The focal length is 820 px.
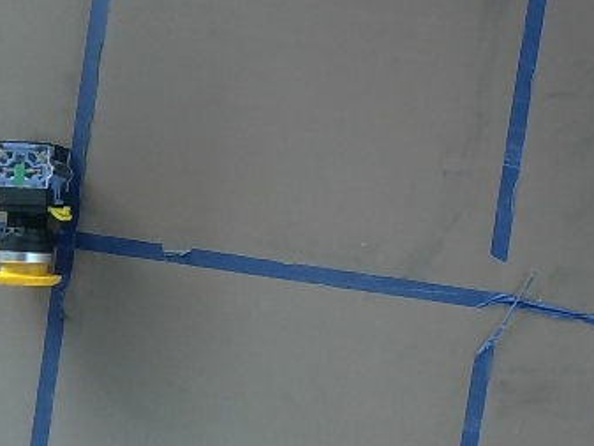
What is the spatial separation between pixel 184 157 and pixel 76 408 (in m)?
0.16

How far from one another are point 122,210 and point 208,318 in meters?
0.08

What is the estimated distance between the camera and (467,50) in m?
0.45

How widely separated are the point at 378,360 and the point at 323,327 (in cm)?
3.6

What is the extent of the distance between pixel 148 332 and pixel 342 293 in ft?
0.37

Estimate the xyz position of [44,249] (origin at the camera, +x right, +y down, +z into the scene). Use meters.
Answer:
(-0.135, 0.014, 0.453)

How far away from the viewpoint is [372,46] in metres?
0.45

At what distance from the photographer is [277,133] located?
461 mm

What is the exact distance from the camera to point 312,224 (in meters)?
0.46

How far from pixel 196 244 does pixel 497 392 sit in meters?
0.19

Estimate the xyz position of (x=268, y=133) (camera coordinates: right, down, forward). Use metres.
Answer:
(-0.016, -0.050, 0.462)

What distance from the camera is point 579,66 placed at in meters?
0.44

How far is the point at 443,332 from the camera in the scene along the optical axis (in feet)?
1.50

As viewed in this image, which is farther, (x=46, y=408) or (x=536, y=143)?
(x=46, y=408)

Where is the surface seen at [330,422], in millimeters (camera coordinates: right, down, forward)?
(19, 113, 464)

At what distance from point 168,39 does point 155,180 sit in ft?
0.26

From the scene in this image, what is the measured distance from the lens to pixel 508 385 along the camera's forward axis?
453 mm

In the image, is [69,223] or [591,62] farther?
[69,223]

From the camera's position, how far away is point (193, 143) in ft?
1.53

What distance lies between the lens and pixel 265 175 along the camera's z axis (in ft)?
1.52
